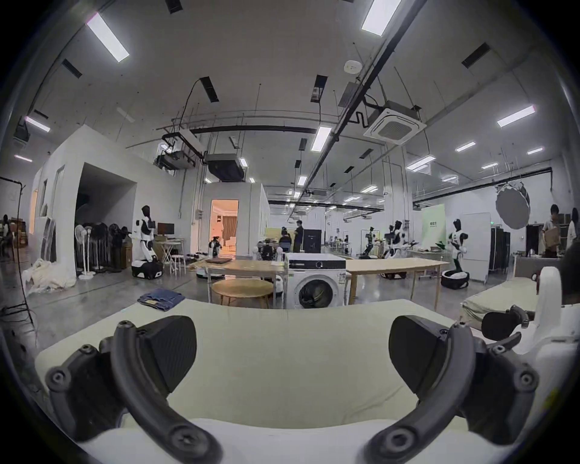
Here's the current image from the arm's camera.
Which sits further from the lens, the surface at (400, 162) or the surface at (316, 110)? the surface at (400, 162)
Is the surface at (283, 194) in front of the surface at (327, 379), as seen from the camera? no
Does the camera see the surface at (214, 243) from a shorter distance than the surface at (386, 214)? yes
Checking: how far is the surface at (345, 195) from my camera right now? about 9.12 m
